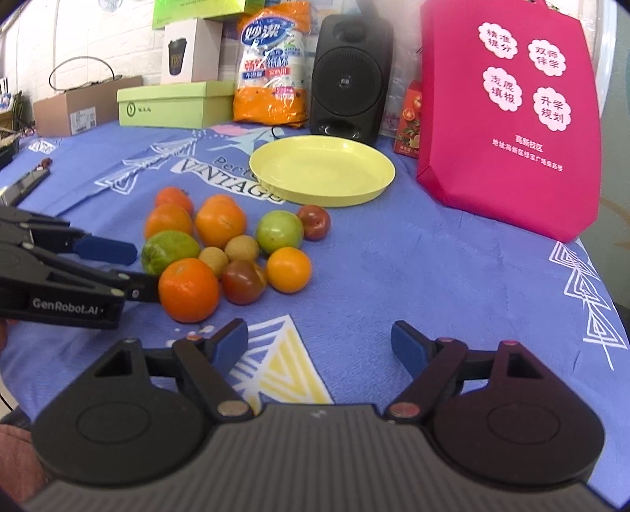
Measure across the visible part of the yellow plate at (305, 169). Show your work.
Real span ~ 17.9 cm
Opposite edges: (250, 162), (393, 179)
Span in pixels = sqrt((393 - 250)**2 + (179 - 162)**2) = 144 px
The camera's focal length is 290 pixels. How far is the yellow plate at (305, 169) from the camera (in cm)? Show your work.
Depth = focal length * real span / span in pixels = 290 * 17.9 / 144 = 36.0 cm
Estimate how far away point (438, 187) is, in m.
0.327
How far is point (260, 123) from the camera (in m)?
0.519
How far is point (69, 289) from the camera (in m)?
0.092
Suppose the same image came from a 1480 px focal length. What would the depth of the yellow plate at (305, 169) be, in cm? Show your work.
Depth = focal length * real span / span in pixels = 1480 * 17.9 / 144 = 184.0 cm
